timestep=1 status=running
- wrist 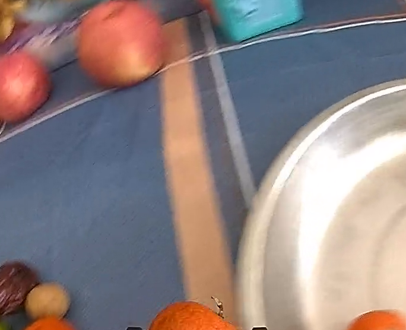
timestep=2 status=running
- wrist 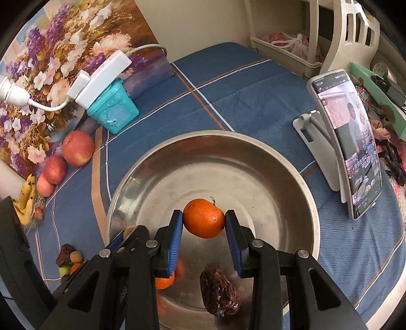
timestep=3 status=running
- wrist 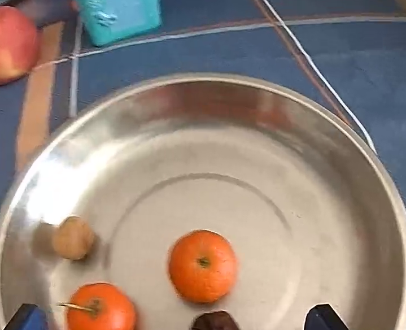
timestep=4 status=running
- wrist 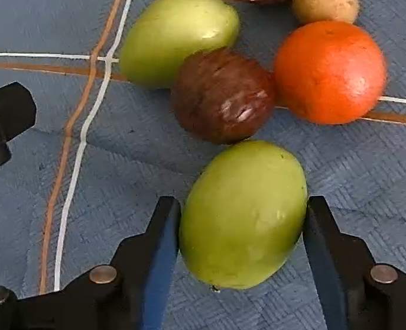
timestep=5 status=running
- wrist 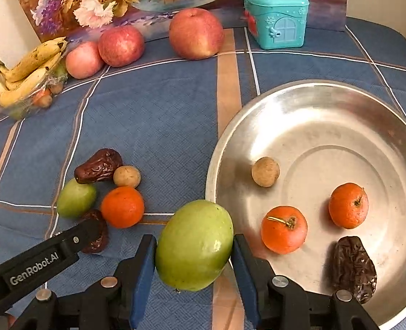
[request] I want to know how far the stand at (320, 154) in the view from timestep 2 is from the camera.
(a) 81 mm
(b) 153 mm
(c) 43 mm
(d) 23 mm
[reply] b
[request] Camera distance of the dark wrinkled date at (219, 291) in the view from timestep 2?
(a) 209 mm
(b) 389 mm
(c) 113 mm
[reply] c
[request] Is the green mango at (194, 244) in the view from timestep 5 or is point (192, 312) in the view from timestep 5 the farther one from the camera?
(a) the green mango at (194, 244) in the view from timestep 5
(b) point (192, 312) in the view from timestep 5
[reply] b
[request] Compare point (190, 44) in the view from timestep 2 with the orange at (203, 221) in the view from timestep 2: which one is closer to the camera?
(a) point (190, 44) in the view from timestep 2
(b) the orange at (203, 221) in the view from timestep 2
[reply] b
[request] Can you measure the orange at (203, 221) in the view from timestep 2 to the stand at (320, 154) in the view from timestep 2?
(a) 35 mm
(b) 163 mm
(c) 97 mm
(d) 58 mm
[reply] b
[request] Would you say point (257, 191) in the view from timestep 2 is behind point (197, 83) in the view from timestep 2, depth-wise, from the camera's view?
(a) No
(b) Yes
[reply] a
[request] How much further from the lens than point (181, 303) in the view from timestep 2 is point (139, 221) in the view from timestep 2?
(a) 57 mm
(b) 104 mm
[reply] a
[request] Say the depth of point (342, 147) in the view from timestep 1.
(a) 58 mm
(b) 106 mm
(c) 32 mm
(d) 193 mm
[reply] d
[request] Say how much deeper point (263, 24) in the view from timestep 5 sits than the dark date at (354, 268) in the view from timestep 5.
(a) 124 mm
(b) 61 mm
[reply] a
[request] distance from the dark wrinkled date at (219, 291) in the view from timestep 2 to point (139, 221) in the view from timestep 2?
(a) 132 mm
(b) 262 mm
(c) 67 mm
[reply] a
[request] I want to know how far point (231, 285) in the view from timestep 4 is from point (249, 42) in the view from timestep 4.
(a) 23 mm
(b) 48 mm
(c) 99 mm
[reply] c
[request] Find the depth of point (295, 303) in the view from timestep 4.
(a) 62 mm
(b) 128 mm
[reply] b
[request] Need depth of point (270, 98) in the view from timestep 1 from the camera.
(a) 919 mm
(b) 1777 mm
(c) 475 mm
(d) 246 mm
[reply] d
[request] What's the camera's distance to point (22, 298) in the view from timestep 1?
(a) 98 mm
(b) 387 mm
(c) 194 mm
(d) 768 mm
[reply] c
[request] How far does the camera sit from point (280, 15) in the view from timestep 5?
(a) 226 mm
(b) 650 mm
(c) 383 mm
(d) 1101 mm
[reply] a
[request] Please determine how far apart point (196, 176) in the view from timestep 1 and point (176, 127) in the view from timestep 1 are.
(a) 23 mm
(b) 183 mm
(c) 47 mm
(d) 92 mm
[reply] c
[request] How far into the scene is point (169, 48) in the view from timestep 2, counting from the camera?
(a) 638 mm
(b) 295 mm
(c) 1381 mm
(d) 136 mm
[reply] b
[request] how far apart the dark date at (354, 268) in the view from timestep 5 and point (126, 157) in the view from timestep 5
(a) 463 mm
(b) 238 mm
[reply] b
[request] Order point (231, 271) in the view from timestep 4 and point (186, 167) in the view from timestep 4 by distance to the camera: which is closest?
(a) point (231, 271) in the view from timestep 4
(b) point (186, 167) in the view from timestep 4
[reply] a
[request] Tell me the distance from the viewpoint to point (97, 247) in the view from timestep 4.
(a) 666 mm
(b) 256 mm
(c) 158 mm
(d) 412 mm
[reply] c
